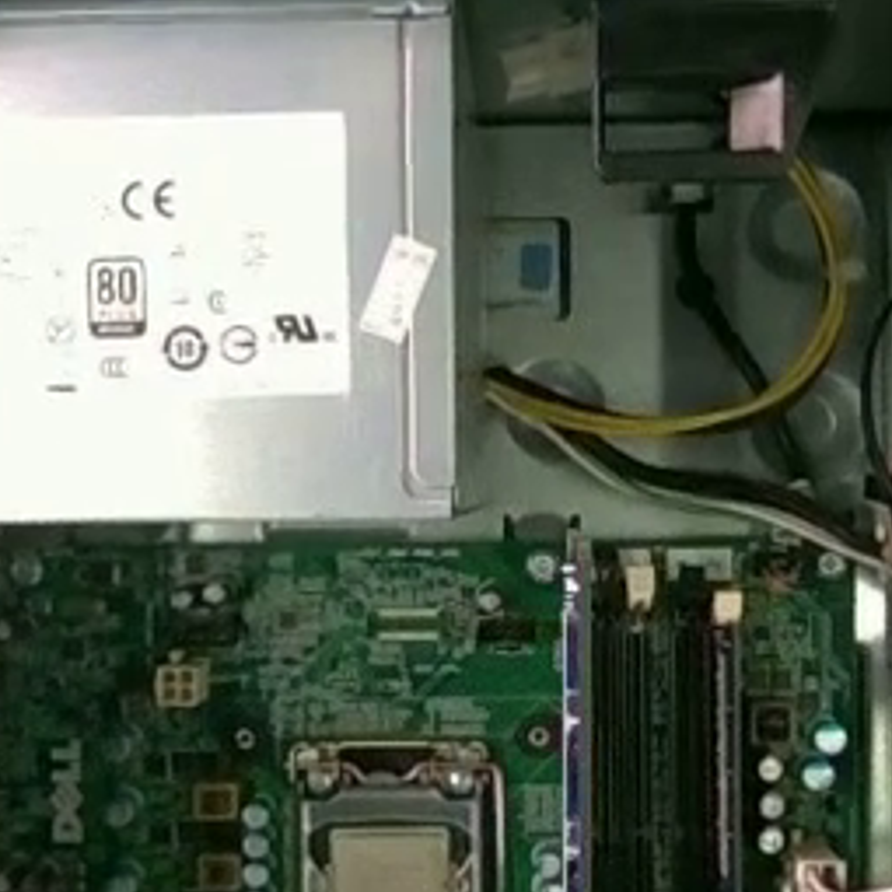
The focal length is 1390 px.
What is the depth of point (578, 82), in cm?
27.8
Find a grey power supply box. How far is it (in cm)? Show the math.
Position in the image: (68, 264)
Edges: (29, 12), (29, 519)
Apparent span = 519 - 12 = 507 px
True span ≈ 7.7 cm
Depth = focal length × true span / apparent span = 1390 × 7.7 / 507 = 21.1 cm
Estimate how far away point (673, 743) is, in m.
0.34
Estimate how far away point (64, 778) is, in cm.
35.4
